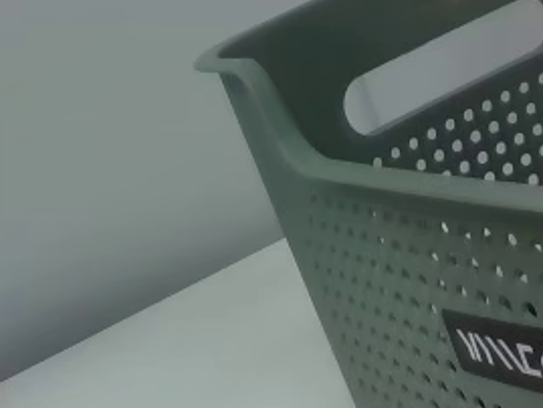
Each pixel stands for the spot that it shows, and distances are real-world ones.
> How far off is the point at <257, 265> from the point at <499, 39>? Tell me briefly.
Best guess: 25.6 centimeters.
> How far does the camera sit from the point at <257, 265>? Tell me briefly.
The point at <257, 265> sits about 82.6 centimeters away.
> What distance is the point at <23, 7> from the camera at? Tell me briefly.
About 81.0 centimeters from the camera.
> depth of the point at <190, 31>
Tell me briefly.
I'd estimate 85.5 centimeters.
